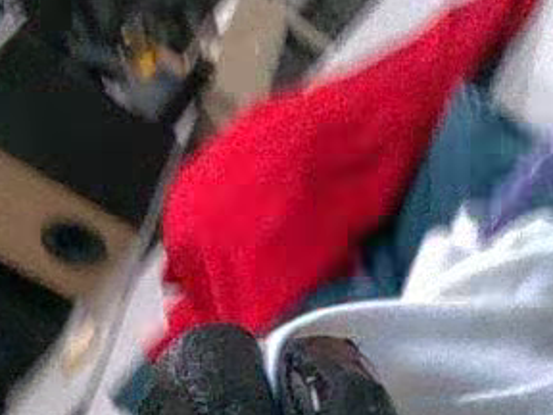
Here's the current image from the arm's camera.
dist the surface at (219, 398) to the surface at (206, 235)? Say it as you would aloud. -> Four hundred four millimetres
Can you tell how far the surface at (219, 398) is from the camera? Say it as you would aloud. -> Seventy-three millimetres
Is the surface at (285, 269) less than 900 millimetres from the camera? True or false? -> True
